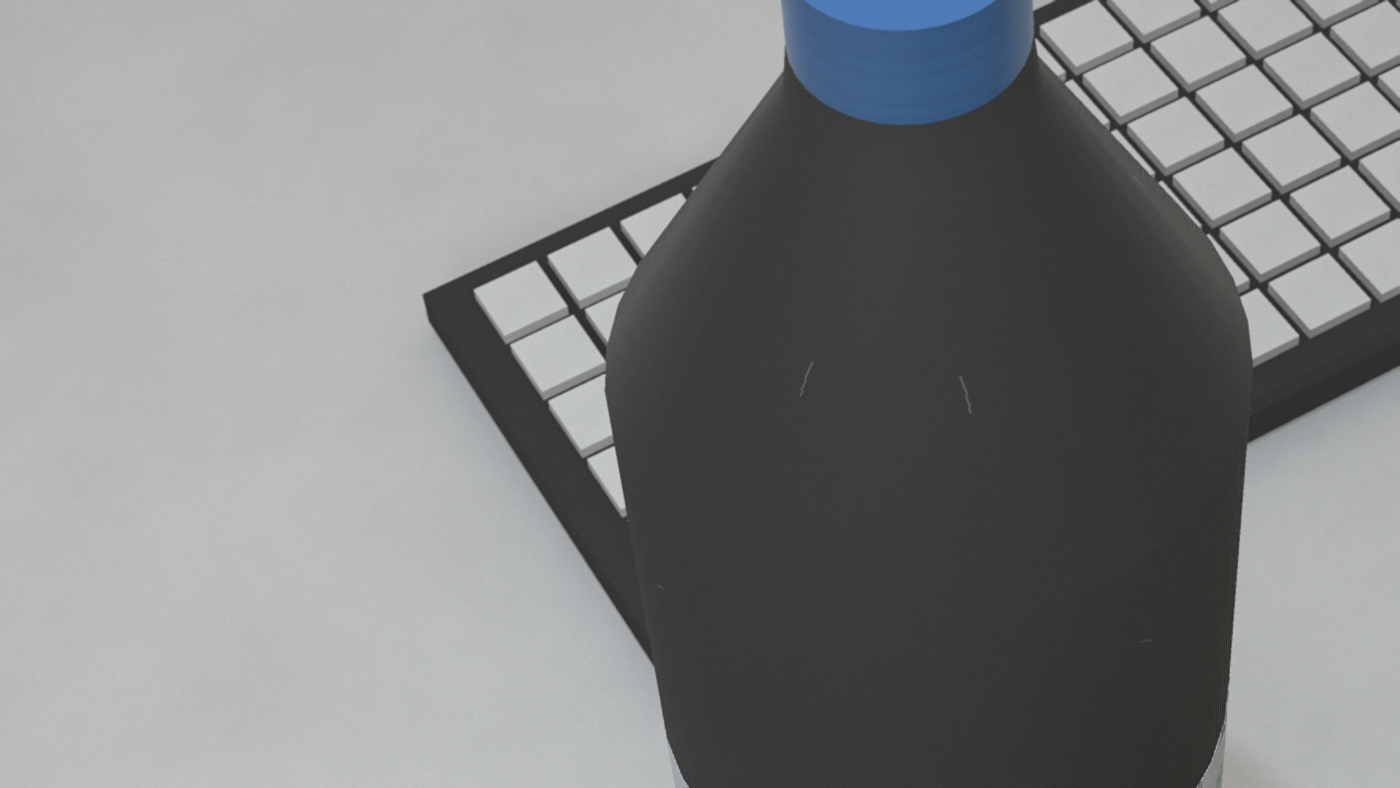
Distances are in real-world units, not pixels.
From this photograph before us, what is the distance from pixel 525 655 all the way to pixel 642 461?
0.273 meters

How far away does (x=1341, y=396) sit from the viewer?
71.9 centimetres

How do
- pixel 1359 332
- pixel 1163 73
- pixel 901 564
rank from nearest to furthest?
pixel 901 564 < pixel 1359 332 < pixel 1163 73

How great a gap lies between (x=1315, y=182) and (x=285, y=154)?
0.816 ft

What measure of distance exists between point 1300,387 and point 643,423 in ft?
1.019

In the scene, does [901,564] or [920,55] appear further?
[901,564]

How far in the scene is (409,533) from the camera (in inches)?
28.29

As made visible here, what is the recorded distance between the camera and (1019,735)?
43.6 centimetres

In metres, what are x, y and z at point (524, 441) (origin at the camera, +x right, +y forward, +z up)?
(-0.039, 0.715, -0.011)

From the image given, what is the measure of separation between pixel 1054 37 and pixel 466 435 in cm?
17.1

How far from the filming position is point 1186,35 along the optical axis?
0.768m

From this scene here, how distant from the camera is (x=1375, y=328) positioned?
713mm

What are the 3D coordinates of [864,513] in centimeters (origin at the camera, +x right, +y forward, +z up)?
(2.1, 40.8, -1.5)

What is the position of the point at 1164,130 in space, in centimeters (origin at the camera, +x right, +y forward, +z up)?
(10.8, 75.0, 6.1)

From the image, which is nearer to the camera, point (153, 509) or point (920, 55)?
point (920, 55)

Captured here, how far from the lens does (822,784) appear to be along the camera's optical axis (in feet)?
1.479

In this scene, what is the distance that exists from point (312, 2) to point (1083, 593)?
17.86 inches

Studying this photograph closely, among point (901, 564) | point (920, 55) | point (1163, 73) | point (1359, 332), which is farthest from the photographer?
point (1163, 73)

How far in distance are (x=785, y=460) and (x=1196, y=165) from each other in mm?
354

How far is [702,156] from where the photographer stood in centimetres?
78.0

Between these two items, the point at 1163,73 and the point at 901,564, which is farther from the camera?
the point at 1163,73

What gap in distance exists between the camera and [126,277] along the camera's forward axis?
77.3cm

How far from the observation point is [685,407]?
1.377 feet
